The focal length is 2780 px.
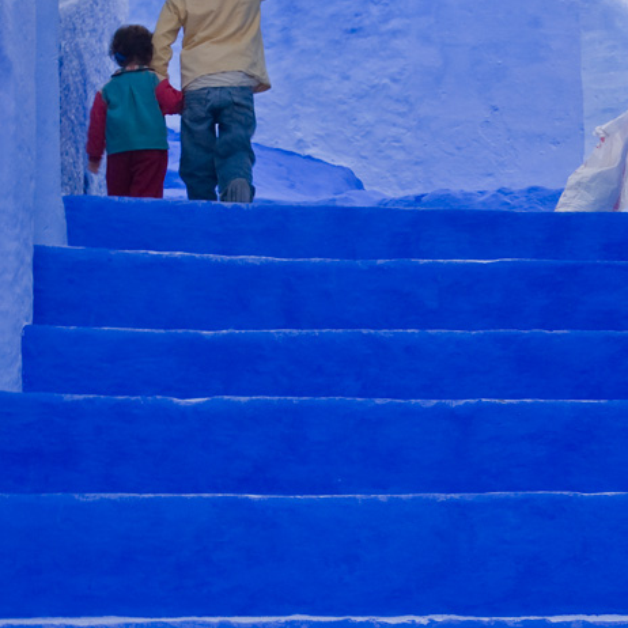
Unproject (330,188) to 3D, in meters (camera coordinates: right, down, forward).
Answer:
(0.11, -0.84, 18.57)

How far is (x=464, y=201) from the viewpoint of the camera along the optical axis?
706 inches

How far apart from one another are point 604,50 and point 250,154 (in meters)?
8.70

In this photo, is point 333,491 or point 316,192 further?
point 316,192

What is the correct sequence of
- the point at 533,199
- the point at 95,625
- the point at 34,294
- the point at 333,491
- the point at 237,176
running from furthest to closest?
1. the point at 533,199
2. the point at 237,176
3. the point at 34,294
4. the point at 333,491
5. the point at 95,625

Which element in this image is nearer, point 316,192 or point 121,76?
point 121,76

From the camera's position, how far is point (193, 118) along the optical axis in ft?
34.3

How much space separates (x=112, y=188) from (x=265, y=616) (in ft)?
19.9

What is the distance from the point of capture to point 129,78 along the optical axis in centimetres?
1036

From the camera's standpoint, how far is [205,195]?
414 inches

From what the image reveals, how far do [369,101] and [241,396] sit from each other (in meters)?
13.1

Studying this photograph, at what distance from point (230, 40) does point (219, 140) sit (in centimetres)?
41

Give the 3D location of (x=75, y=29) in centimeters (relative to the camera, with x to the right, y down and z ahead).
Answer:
(-91, -109, 1060)

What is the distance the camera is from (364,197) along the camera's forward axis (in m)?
18.3

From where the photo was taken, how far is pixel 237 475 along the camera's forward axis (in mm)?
5392

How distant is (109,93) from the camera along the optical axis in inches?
412

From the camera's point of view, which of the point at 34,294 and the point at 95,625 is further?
the point at 34,294

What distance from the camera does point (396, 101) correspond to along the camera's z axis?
18825 mm

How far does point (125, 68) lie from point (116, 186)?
17.9 inches

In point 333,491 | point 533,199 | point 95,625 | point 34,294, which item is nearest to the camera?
point 95,625

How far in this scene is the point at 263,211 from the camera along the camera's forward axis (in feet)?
25.0

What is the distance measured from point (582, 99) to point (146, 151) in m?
8.76

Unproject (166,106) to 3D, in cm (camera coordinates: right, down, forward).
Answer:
(-56, -79, 1056)
